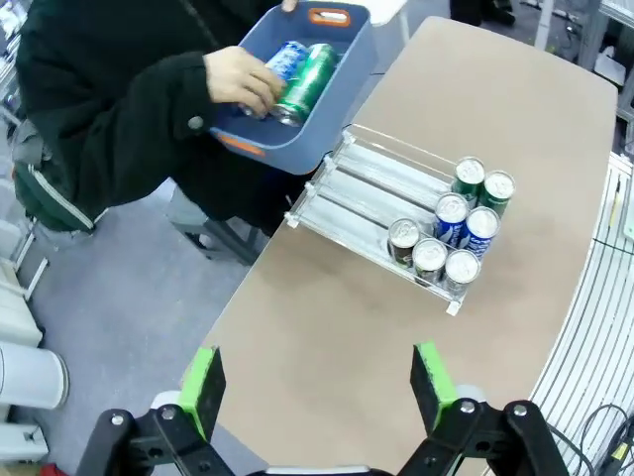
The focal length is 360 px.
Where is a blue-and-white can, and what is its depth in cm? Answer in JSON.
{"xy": [452, 208], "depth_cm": 52.5}
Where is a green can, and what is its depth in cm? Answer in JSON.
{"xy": [302, 93], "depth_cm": 47.9}
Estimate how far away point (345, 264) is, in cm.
68.6
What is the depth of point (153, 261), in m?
1.898
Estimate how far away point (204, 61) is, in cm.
43.2
